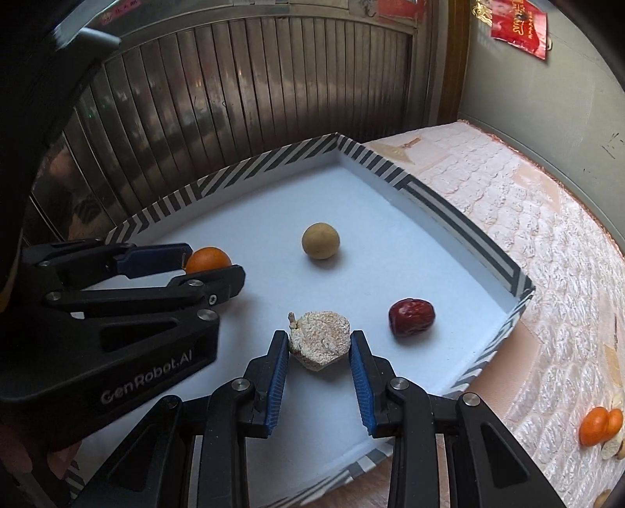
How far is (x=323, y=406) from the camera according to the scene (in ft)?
0.369

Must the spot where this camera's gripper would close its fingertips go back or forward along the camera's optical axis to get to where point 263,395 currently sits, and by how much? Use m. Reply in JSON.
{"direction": "back", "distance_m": 0.056}

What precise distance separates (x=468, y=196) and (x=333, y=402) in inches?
9.52

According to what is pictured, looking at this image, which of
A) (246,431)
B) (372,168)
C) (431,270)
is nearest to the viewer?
(246,431)

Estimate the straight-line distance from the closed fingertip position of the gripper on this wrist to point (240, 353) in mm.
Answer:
44

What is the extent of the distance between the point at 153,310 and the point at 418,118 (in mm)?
687

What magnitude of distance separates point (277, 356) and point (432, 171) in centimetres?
26.5

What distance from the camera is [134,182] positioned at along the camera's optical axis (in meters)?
0.222

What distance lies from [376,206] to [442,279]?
0.280ft

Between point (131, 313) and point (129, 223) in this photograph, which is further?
point (129, 223)

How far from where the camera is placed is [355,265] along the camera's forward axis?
0.534 ft

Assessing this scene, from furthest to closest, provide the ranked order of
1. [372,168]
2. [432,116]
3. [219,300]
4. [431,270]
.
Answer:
[432,116] → [372,168] → [431,270] → [219,300]

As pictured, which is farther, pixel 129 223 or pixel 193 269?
pixel 129 223

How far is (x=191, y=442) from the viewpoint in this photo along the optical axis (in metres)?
0.058

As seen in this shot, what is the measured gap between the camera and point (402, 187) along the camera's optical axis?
0.586 feet

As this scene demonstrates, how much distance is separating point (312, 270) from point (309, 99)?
31.7cm

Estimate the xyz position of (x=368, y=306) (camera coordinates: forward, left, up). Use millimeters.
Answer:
(144, -34, -17)

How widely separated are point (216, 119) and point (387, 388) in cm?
33.6

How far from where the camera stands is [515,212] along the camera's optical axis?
200 mm

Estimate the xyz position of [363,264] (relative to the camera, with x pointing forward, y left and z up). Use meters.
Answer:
(0.163, -0.034, 0.009)

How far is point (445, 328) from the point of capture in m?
0.132

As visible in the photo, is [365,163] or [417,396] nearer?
[417,396]

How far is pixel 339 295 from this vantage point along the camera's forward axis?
150 mm

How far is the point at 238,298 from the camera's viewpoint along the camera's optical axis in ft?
0.498

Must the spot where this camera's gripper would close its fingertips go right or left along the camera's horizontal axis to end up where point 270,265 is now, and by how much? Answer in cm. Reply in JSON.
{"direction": "left", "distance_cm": 3.2}

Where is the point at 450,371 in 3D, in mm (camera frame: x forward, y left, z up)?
(116, -80, -55)

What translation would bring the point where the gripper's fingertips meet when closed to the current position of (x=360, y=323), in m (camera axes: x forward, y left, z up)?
(0.009, -0.026, 0.009)
